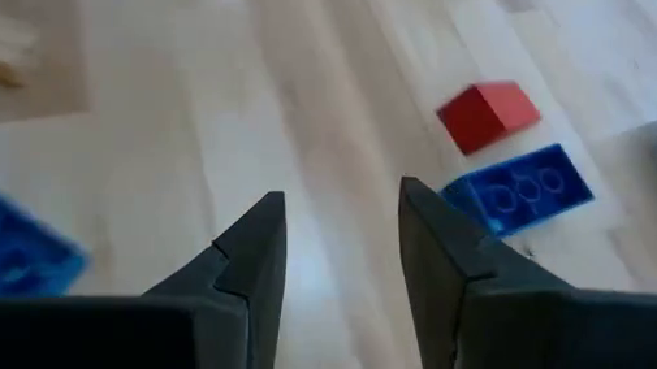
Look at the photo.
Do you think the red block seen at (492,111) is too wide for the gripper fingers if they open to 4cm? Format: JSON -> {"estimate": false}
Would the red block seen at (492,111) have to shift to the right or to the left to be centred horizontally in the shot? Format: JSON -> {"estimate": "left"}
